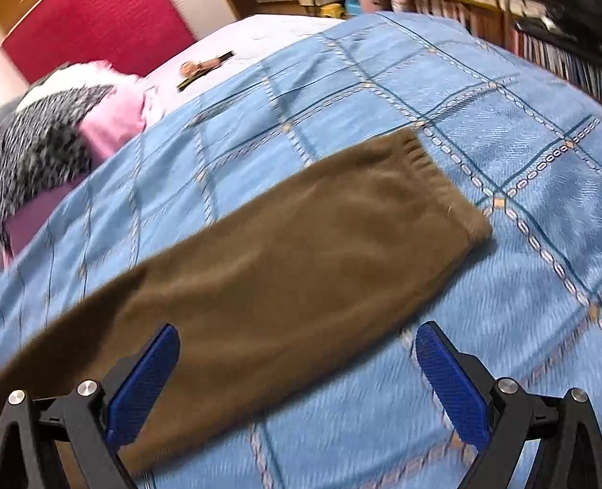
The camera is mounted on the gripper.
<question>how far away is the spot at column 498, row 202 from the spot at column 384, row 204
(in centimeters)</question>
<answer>10.1 cm</answer>
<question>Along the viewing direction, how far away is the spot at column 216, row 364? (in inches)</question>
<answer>8.2 in</answer>
